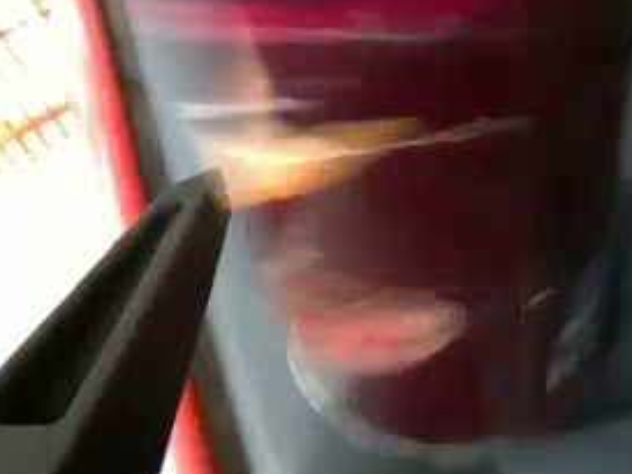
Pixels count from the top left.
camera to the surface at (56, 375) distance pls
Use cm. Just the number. 9
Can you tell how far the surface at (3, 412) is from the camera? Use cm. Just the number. 9
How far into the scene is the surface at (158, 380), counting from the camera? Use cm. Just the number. 10
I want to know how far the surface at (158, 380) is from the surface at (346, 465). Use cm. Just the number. 8
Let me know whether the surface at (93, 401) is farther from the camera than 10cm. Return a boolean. false
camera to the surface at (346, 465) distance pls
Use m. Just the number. 0.17
